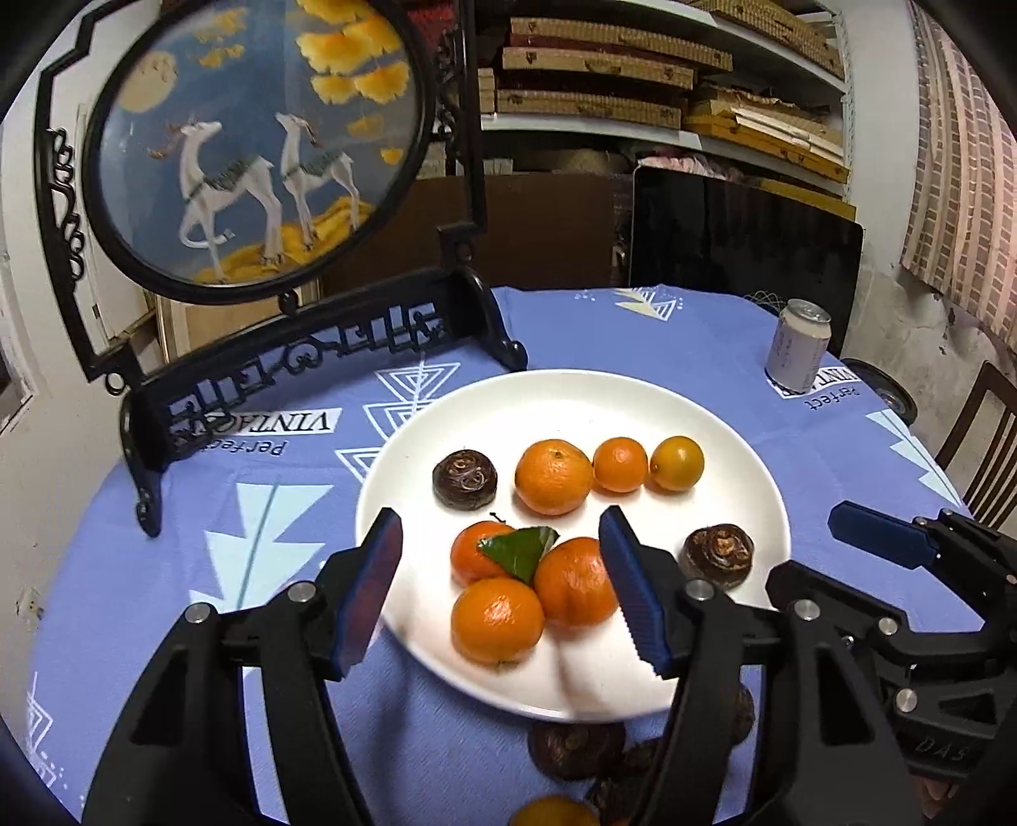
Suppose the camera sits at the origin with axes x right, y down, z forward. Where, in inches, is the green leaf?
(0.3, 2.4, 6.7)
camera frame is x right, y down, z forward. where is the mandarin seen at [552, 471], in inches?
(1.1, 1.2, 8.5)
